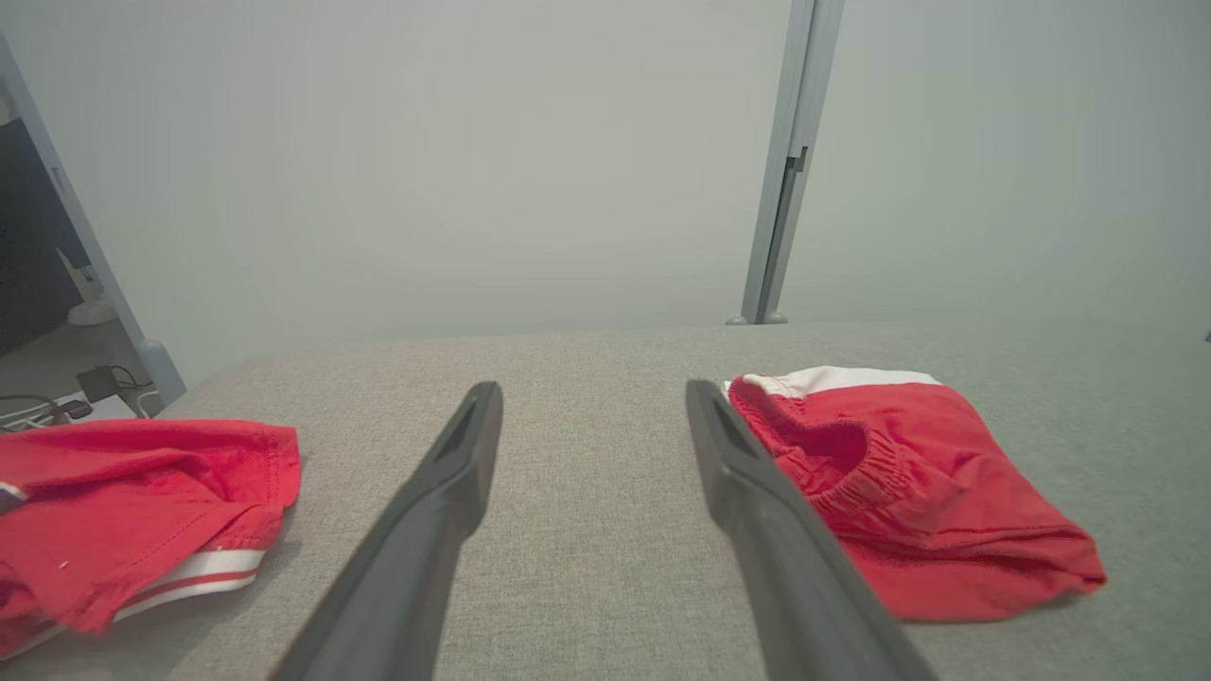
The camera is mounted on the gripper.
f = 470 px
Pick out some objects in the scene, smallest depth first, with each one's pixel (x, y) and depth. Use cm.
- red garment: [912, 483]; 19.2 cm
- black power adapter: [96, 384]; 96.3 cm

